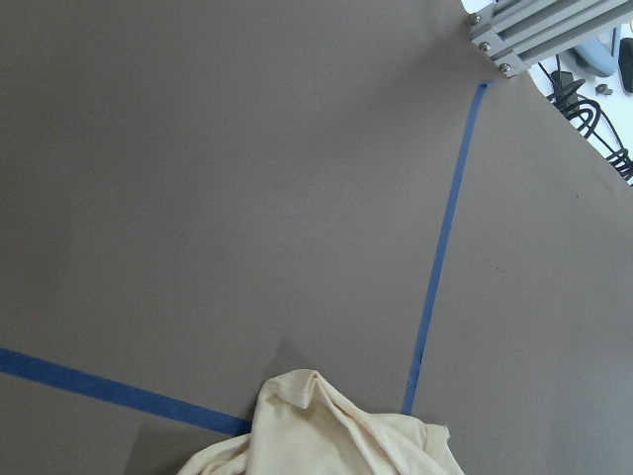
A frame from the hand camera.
Pixel (212, 366) is further than pixel (32, 257) by how much?
Around 42 millimetres, I think.
The tape seen at (440, 247) is further than pixel (366, 366) by how much?
Around 57 millimetres, I think.
Pixel (518, 339) is further than pixel (44, 71) by how much?
Around 190 millimetres, I think.
Pixel (581, 141) is further than pixel (329, 68) by how much?
Around 198 millimetres, I think.
Judging from the image, how far is pixel (329, 68) from the tape seen at (440, 247)?
Roughly 166 millimetres in a straight line.
For the log: distance between pixel (366, 366) and pixel (44, 71)?
Roughly 261 millimetres.
How distant is pixel (32, 257) from pixel (581, 141)?
approx 558 millimetres
